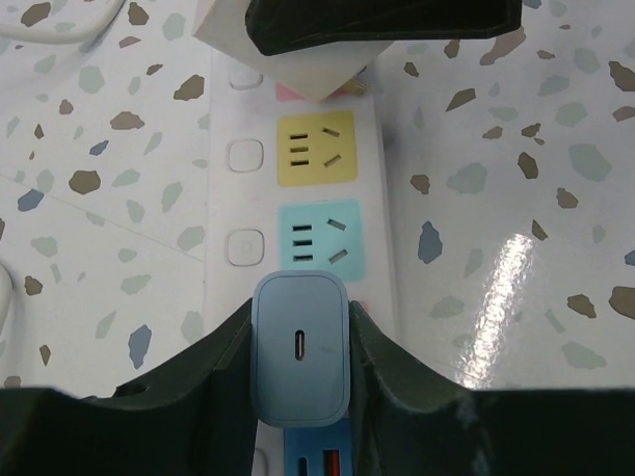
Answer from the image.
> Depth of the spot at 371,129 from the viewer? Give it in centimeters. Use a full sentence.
The distance from the camera to the spot at 371,129 is 17.7 cm.
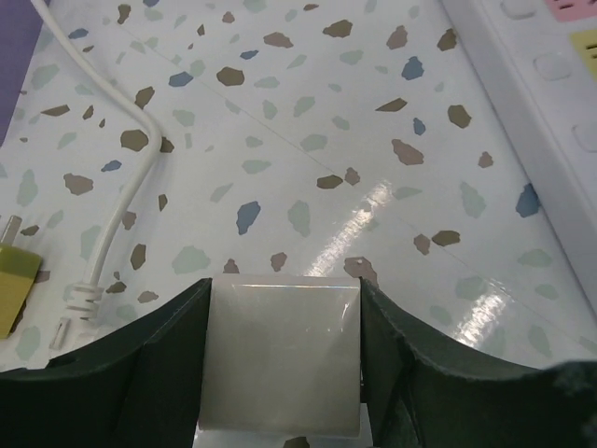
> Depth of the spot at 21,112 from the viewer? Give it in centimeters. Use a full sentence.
The distance from the camera to the spot at 21,112 is 23.0 cm.
